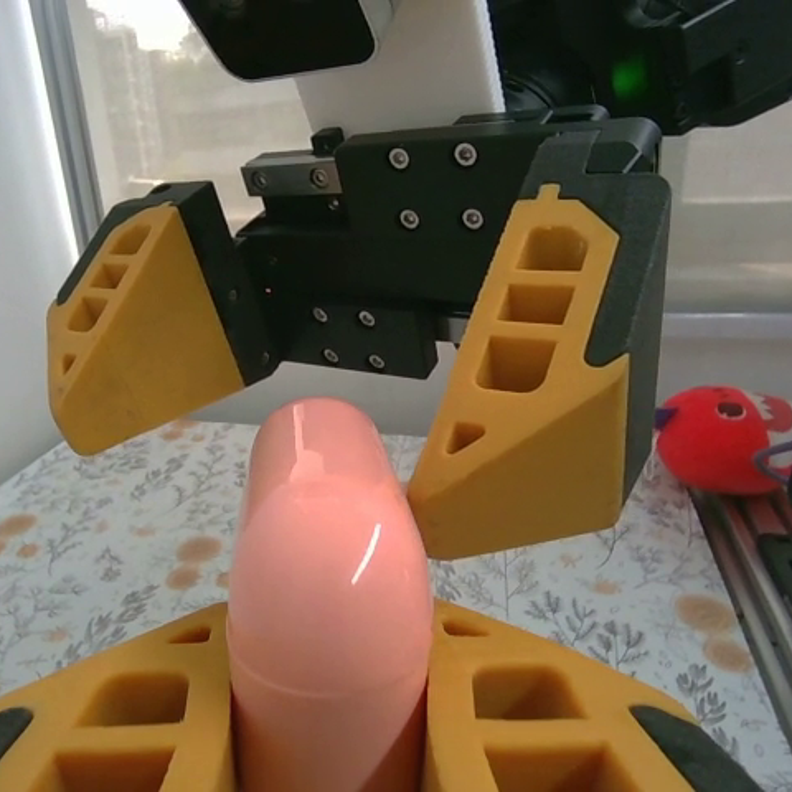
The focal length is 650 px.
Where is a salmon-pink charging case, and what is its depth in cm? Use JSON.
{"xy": [330, 593], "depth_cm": 6.0}
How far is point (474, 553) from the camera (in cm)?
10.6
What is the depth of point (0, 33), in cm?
72.8
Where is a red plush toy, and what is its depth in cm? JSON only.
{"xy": [730, 441], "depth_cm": 55.6}
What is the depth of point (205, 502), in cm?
65.9
